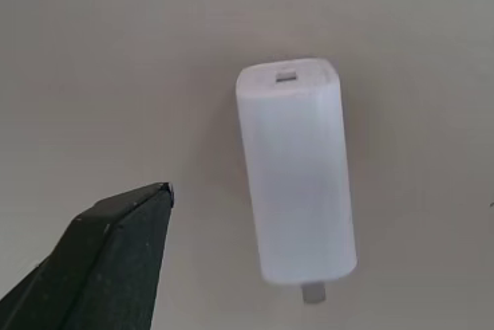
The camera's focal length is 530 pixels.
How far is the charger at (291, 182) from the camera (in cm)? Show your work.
Physical size ≈ 2.3 cm
Edges: (249, 188), (348, 175)
Apparent size = √((348 − 249)² + (188 − 175)²) = 100 px
Depth = focal length × physical size ÷ apparent size = 530 × 2.3 ÷ 100 = 12.2 cm
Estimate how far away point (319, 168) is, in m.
0.119
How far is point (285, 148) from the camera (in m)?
0.118
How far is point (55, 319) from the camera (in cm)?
6.0
